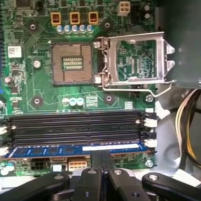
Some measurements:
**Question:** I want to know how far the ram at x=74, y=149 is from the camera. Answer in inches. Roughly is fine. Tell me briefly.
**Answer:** Roughly 8 inches from the viewpoint.

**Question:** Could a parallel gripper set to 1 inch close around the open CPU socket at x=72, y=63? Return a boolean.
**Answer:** false

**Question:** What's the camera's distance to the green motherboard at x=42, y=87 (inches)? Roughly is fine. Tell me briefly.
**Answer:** I'd say 8 inches.

